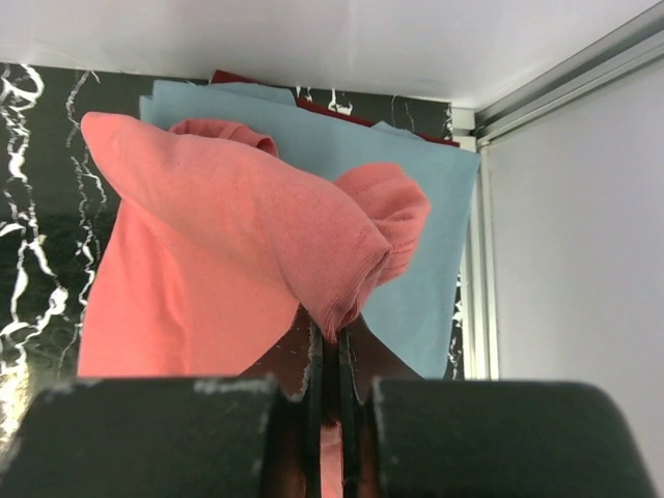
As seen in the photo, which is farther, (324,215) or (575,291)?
(575,291)

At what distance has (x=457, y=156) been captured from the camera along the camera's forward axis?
342 mm

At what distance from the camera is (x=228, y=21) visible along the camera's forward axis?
268mm

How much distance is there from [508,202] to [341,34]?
25.2 centimetres

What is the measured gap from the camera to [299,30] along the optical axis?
28.1 cm

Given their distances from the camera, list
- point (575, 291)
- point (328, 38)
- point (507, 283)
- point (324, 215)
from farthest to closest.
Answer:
point (507, 283), point (575, 291), point (328, 38), point (324, 215)

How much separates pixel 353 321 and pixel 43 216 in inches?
12.07

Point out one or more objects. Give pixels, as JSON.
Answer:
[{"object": "coral t-shirt", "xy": [209, 259]}, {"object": "blue t-shirt", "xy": [425, 240]}]

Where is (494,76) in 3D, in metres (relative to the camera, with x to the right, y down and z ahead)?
(0.142, -0.159, 0.362)

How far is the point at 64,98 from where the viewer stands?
31.9cm

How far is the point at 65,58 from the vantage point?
1.007 feet

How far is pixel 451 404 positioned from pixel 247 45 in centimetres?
32.3

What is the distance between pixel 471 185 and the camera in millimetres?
345

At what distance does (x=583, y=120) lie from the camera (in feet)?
1.121

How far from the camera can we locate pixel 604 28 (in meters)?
0.292

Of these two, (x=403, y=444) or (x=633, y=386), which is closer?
(x=403, y=444)

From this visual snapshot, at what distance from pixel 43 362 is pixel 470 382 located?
36.7 cm

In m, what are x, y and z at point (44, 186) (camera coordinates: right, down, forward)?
(-0.227, -0.052, 0.312)
